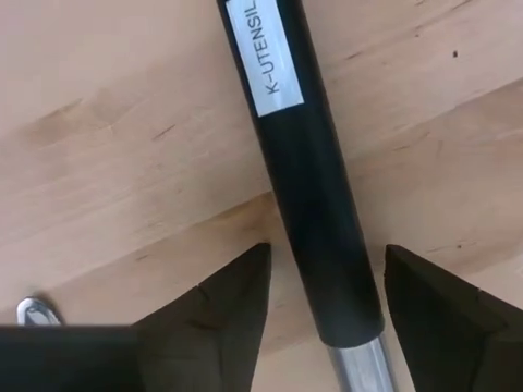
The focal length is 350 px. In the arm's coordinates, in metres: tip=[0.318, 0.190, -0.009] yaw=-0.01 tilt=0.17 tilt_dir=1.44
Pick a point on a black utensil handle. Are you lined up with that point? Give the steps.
Black utensil handle: pixel (265, 23)
Where the gripper would land: (333, 258)
Offset right in the picture ≈ -0.019 m
Offset up in the picture ≈ 0.062 m
Picture right, in the arm's axes = (cos(yaw), sin(yaw)) = (cos(-0.01), sin(-0.01)) = (1.000, -0.010)
Picture up, in the arm's axes = (-sin(yaw), cos(yaw)) = (0.010, 1.000)
Move = offset right × picture right + offset up × picture up = -0.019 × (1.000, -0.010) + 0.062 × (0.010, 1.000) = (-0.018, 0.062) m
Target = tip + move = (0.318, 0.190) + (-0.018, 0.062) = (0.300, 0.252) m
Distance to move = √((-0.018)² + 0.062²) = 0.065 m
Lined up (within 0.02 m)? 0.065 ≥ 0.02, so no
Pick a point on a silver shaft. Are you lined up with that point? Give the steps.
Silver shaft: pixel (362, 366)
Where the gripper would land: (333, 258)
Offset right in the picture ≈ 0.007 m
Offset up in the picture ≈ -0.027 m
Picture right, in the arm's axes = (cos(yaw), sin(yaw)) = (cos(-0.01), sin(-0.01)) = (1.000, -0.010)
Picture up, in the arm's axes = (-sin(yaw), cos(yaw)) = (0.010, 1.000)
Move = offset right × picture right + offset up × picture up = 0.007 × (1.000, -0.010) + (-0.027) × (0.010, 1.000) = (0.007, -0.027) m
Target = tip + move = (0.318, 0.190) + (0.007, -0.027) = (0.325, 0.163) m
Distance to move = √(0.007² + (-0.027)²) = 0.028 m
Lined up (within 0.02 m)? 0.028 ≥ 0.02, so no
